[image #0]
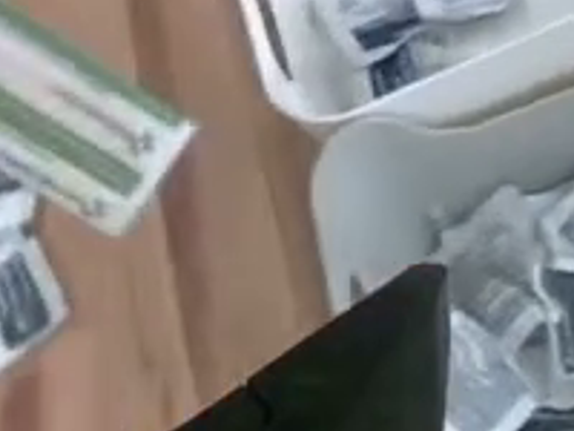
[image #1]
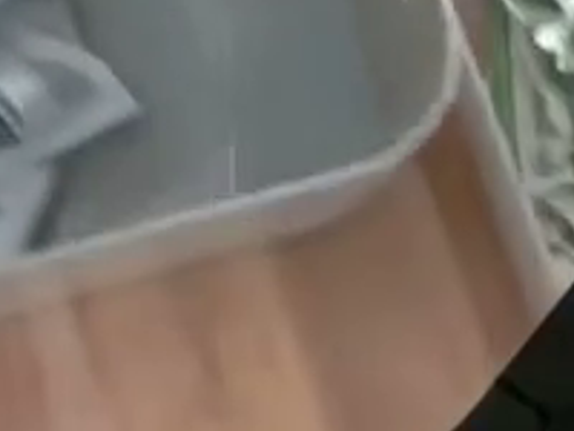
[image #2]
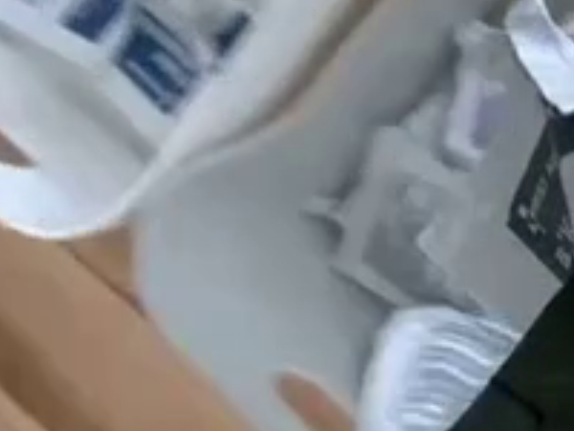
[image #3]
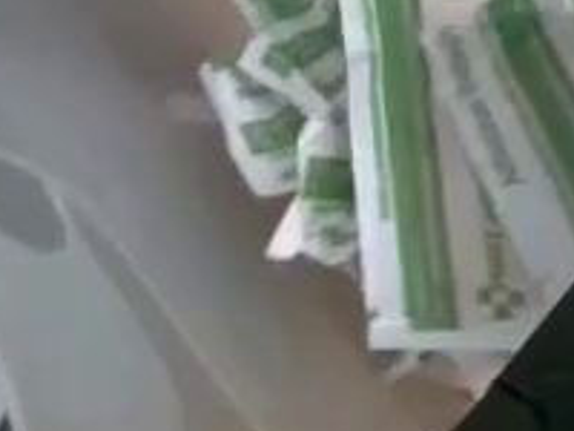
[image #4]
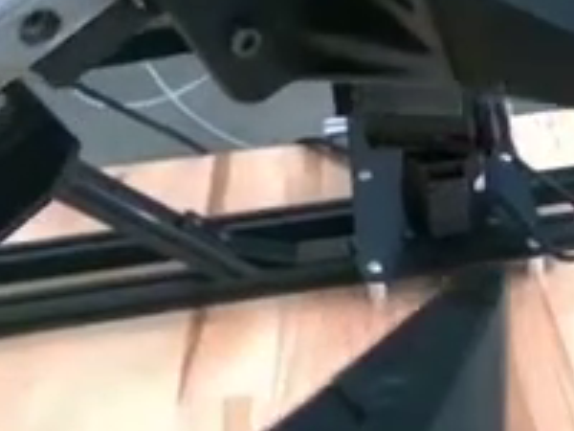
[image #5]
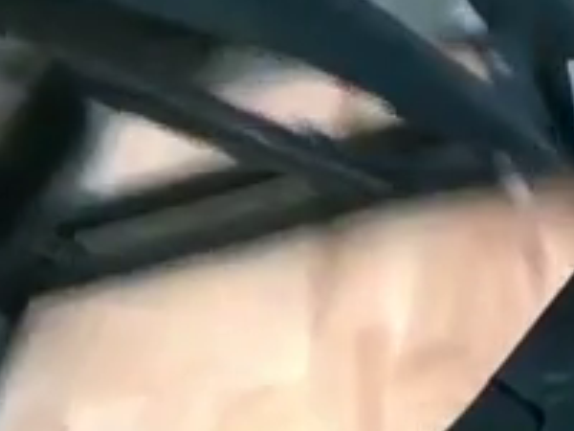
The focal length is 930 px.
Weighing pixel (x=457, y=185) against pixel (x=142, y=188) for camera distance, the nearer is pixel (x=457, y=185).
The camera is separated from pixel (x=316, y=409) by 47 cm.
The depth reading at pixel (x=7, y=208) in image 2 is 22 cm.
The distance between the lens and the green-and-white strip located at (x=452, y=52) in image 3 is 13 cm.
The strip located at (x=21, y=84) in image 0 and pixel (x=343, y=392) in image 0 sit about 19 cm from each other.
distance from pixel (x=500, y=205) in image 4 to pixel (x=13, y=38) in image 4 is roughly 52 cm
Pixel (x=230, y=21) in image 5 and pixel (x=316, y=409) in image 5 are 37 cm apart.
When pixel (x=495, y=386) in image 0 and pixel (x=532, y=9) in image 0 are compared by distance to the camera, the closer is pixel (x=495, y=386) in image 0.
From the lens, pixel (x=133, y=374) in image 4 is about 61 cm away.
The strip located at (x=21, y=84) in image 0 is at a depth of 25 cm.
